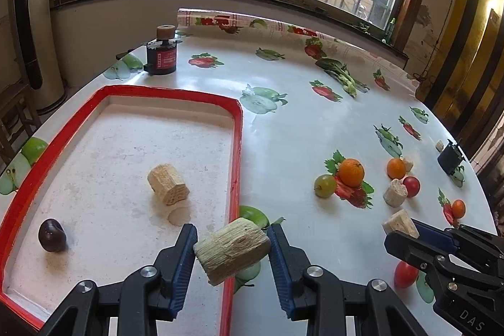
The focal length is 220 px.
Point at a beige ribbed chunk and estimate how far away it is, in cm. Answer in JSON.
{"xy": [232, 249], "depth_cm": 10.2}
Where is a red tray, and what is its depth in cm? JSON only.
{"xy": [237, 153], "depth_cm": 22.7}
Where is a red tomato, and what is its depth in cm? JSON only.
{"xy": [405, 274], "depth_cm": 15.9}
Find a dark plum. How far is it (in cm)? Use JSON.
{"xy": [51, 235], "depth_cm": 13.0}
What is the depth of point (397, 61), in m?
1.053
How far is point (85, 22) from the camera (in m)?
1.151
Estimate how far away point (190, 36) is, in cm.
54.0
